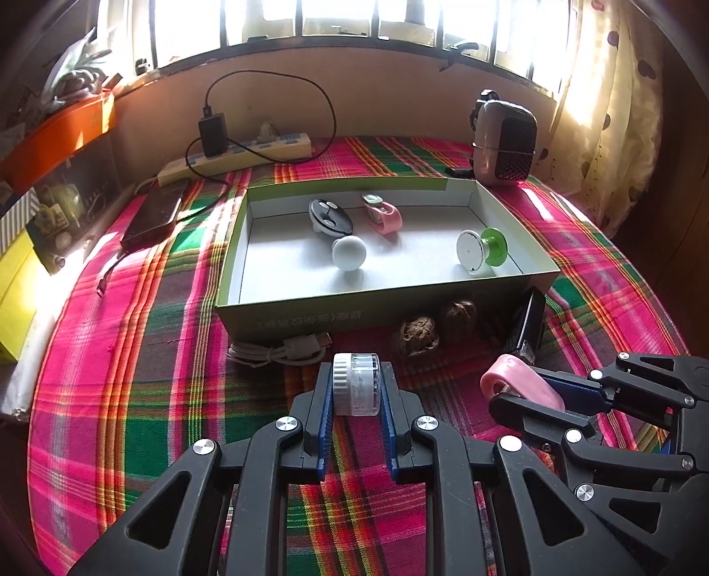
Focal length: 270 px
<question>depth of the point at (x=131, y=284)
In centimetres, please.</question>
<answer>Roughly 19.3 centimetres from the viewpoint.</answer>
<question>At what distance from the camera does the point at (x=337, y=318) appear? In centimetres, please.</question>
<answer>Its depth is about 15.7 centimetres.</answer>
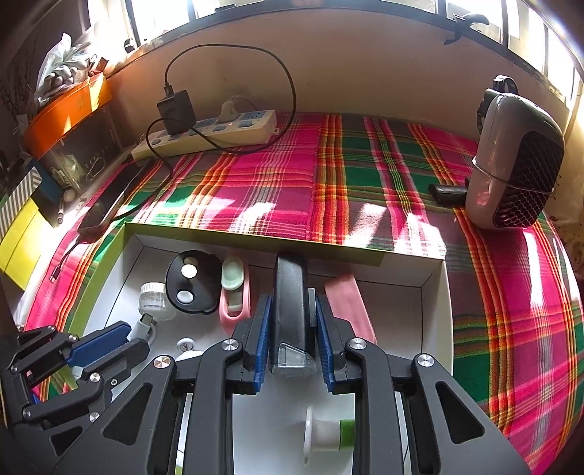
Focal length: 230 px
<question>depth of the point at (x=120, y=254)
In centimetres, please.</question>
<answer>Roughly 15.4 centimetres from the viewpoint.</answer>
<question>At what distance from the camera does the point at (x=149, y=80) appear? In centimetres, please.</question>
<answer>Its depth is about 29.6 centimetres.</answer>
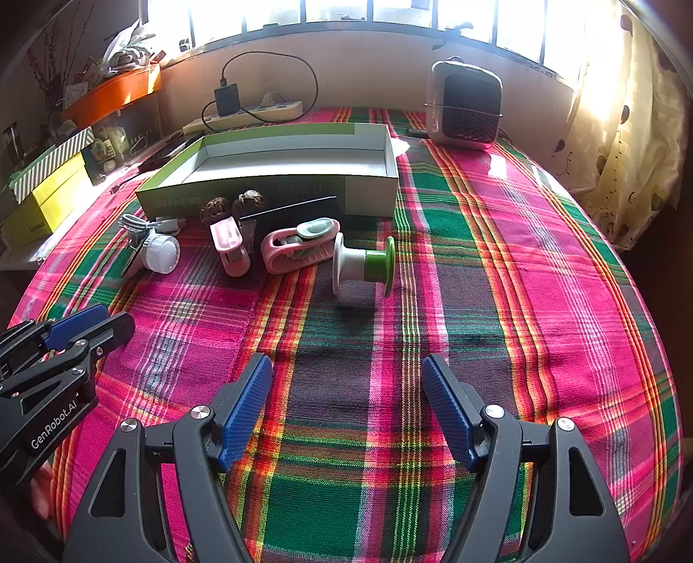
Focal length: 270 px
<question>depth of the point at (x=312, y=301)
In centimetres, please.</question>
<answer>Roughly 15.0 centimetres from the viewpoint.</answer>
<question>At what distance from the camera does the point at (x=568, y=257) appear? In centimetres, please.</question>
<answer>Its depth is about 17.7 centimetres.</answer>
